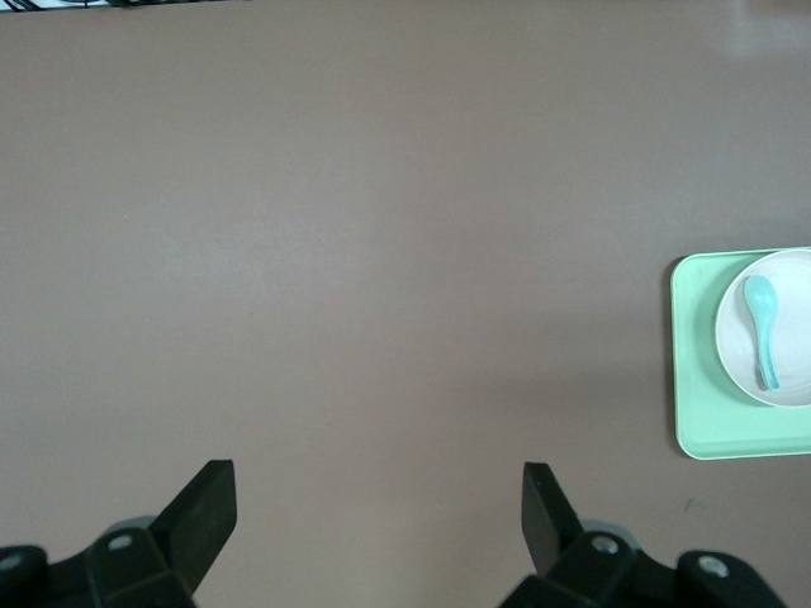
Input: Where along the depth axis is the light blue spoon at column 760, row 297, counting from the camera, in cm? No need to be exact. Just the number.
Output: 61
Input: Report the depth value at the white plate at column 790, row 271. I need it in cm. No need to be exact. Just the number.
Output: 61
